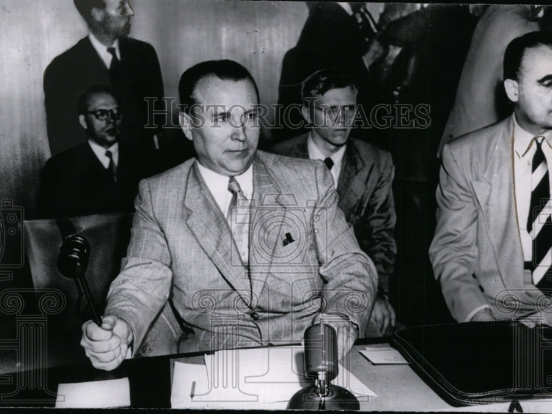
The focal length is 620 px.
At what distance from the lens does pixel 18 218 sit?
2.53 metres

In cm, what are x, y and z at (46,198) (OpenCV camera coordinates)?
(-93, -3, 252)

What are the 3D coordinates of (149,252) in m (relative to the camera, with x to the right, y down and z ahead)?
(-0.51, 0.18, 2.47)

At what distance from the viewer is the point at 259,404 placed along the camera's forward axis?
248 cm

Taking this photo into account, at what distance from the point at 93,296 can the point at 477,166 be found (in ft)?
5.46

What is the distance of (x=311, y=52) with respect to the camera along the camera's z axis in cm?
250

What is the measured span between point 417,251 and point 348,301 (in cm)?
35

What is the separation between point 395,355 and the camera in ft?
7.91

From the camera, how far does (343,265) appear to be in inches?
99.6

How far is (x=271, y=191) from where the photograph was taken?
2.52 m

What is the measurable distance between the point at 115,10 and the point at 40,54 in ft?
1.16

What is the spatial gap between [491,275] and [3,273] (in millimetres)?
2010

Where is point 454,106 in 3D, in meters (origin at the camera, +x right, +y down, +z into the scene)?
(0.73, -0.41, 2.52)

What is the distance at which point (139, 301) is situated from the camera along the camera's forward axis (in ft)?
8.12

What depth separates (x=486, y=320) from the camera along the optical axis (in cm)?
254

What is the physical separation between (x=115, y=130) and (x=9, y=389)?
116cm

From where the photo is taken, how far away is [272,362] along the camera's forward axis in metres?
2.49

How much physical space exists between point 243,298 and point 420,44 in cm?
125
